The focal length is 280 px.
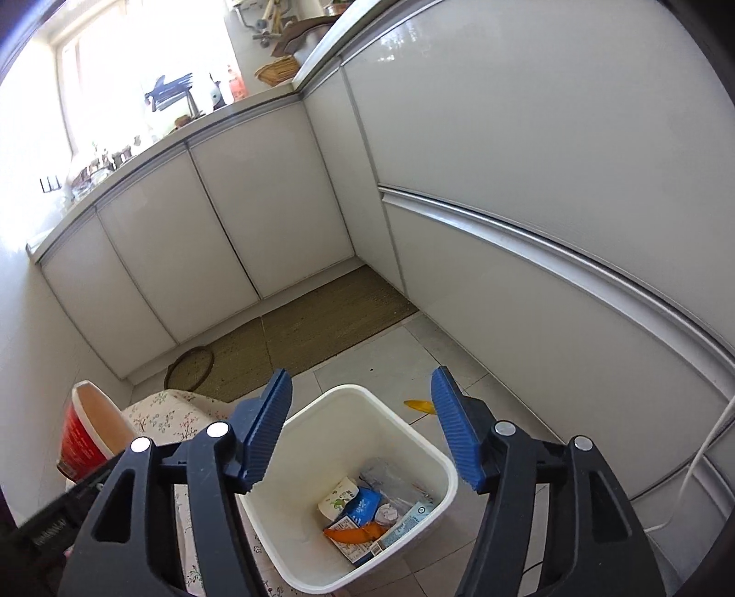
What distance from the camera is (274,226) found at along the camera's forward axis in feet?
3.061

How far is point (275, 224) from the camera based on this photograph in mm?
929

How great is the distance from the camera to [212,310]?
3.202 ft

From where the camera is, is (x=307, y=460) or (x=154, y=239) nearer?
(x=307, y=460)

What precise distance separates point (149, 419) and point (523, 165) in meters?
0.729

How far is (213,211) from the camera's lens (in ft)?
2.685

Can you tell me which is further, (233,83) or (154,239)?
(233,83)

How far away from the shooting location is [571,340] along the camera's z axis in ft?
0.917

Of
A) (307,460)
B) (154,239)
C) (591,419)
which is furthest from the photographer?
(154,239)

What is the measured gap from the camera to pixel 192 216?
794mm

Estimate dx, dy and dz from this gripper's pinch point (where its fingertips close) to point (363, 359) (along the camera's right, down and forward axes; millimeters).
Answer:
(4, 118, 654)

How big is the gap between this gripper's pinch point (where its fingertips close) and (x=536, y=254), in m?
0.278

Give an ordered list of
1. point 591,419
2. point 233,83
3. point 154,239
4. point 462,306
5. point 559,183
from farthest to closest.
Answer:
point 233,83, point 154,239, point 462,306, point 591,419, point 559,183

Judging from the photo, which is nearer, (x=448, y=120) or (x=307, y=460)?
(x=448, y=120)

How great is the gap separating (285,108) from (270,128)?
8.5 centimetres

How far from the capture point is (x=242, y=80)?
1.008 meters

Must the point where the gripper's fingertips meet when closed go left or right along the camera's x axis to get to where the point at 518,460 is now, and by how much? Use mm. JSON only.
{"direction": "right", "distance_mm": 40}

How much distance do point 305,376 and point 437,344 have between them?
385 millimetres

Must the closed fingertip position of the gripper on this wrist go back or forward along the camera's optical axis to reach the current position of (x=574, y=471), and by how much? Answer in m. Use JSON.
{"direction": "back", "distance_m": 0.080}

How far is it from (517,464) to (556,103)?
0.277 meters

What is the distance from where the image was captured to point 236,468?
0.060 meters

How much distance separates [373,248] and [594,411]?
74.0cm

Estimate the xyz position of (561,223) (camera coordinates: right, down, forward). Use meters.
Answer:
(0.207, -0.083, 0.232)

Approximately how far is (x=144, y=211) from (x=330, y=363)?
2.626ft

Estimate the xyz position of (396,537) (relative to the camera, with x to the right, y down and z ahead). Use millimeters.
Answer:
(52, 349, 316)

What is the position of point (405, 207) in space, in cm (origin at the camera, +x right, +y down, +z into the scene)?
(8.8, -19.4, 54.3)

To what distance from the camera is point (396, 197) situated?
559mm
